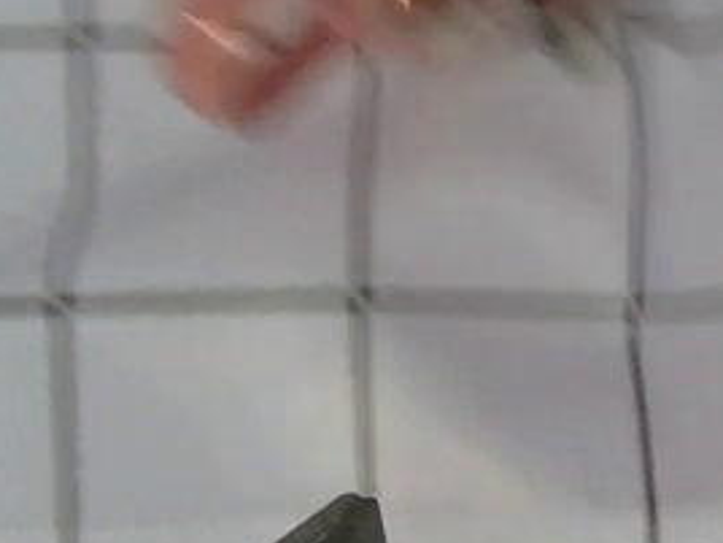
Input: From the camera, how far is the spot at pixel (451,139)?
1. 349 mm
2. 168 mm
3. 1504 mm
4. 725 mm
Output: 1
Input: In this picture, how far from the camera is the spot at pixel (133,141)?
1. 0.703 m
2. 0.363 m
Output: 2
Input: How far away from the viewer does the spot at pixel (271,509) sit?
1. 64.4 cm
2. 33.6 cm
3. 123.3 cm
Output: 2
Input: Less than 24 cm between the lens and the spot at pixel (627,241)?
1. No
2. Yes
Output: 1
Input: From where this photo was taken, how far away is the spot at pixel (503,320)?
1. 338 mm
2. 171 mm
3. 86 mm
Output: 1
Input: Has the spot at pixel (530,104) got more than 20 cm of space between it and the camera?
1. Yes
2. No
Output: 1
